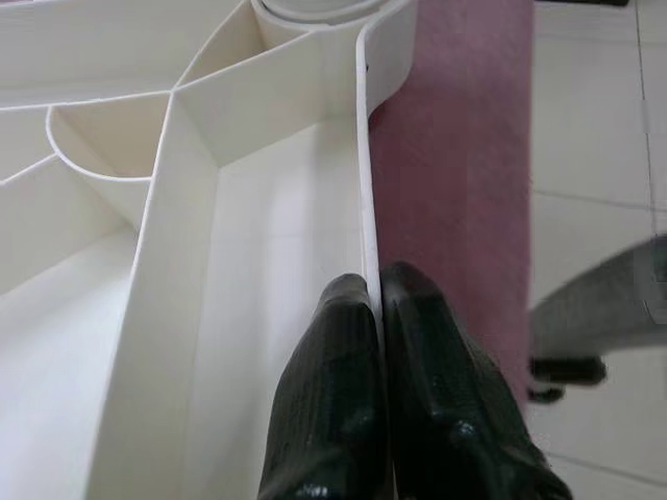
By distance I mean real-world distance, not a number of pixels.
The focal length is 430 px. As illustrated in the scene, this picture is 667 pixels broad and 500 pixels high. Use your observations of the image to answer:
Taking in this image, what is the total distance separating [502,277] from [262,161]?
3.98 inches

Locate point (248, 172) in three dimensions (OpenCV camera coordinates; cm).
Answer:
(-3.6, -3.1, 17.0)

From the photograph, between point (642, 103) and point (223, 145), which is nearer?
point (223, 145)

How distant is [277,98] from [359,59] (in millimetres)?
42

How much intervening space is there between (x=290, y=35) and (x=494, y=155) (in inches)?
3.39

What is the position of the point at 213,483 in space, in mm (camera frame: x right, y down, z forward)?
(-33, 62, 111)

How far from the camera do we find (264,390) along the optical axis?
122 millimetres

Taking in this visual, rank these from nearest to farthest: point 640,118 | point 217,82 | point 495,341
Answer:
point 495,341 → point 217,82 → point 640,118

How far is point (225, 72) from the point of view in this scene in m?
0.146

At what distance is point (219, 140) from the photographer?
0.164m

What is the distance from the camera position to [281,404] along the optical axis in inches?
2.61

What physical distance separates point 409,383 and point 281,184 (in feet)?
0.375

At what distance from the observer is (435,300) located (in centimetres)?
7.3

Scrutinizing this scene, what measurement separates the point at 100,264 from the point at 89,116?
0.182ft

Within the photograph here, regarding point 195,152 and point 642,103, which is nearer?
point 195,152

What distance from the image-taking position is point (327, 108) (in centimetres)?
16.8

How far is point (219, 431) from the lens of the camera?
118 millimetres

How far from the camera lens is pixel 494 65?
0.165 meters

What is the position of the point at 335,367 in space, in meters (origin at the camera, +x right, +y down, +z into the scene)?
(0.000, 0.018, 0.063)

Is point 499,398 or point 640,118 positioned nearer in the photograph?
point 499,398

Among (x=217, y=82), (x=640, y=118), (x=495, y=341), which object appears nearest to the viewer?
(x=495, y=341)

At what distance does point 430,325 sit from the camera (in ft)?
0.220

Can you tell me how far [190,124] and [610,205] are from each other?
2.963ft
